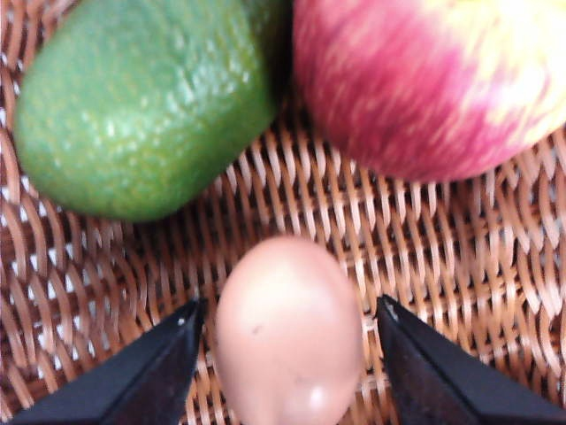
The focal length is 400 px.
If I'm looking through this camera, how far away is the green bumpy fruit at (141, 106), in inches? Not visible? Then just say 'skip'.
=> Around 3.5 inches
Estimate the distance between the camera and the wicker basket at (442, 257). Report lengths in inches. Not visible? Then just say 'skip'.
=> Around 5.6 inches
Can you estimate how far point (457, 57) is from point (329, 304), in inches?
=> Around 2.6 inches
Say which is nearer to the lens: point (510, 320) or the pale reddish-brown egg. Not visible? Then just say 'skip'.
=> The pale reddish-brown egg
